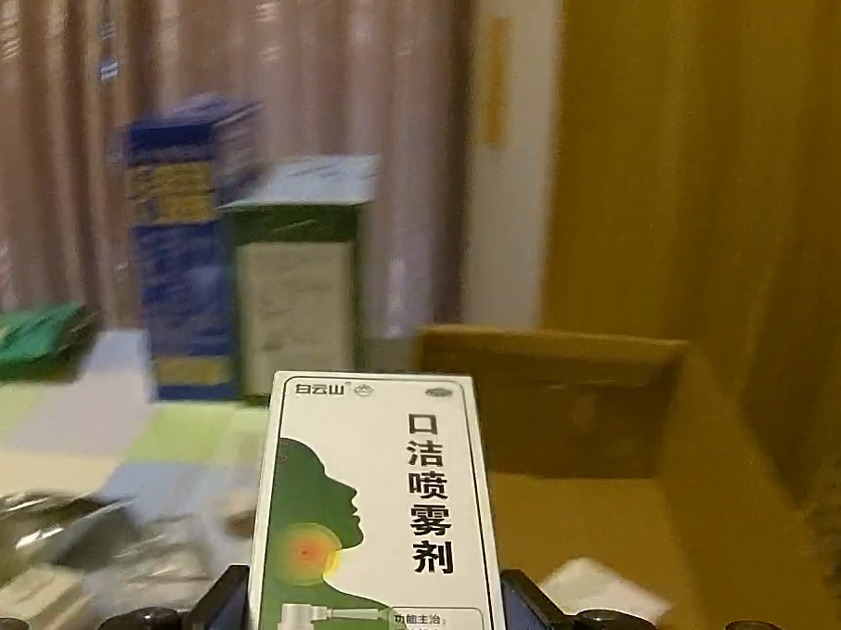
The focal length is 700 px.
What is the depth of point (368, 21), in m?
1.324
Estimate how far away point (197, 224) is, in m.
0.588
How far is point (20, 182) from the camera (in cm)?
149.8
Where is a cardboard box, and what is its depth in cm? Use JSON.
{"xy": [296, 229], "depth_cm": 57.9}
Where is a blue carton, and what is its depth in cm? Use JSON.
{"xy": [199, 154], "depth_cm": 55.7}
